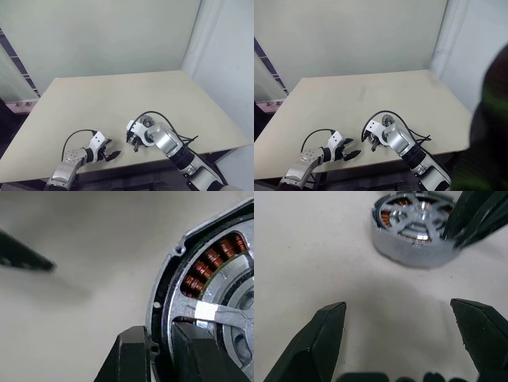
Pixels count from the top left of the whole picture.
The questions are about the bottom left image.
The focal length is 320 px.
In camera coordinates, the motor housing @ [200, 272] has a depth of 105mm.
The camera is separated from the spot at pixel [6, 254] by 104mm.
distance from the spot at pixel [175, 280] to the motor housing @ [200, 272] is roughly 9mm
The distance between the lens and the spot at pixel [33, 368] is 144mm.
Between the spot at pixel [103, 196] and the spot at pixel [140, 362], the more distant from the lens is the spot at pixel [103, 196].
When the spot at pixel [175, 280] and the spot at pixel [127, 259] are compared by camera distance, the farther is the spot at pixel [127, 259].
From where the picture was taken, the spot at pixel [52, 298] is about 146mm away.
